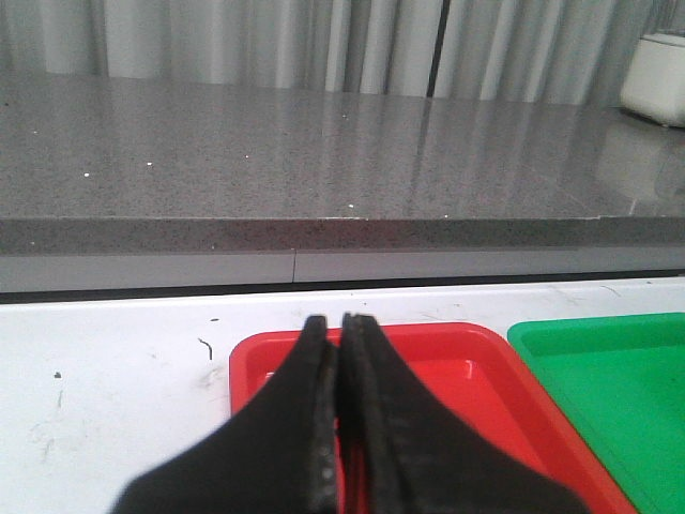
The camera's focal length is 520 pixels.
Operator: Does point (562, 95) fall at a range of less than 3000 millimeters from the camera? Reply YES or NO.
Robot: YES
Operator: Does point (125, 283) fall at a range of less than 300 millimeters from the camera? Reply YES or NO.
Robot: NO
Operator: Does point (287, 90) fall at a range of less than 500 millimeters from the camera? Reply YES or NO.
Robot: NO
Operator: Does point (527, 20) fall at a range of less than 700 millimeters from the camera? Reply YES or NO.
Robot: NO
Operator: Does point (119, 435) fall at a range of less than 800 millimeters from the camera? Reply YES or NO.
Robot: YES
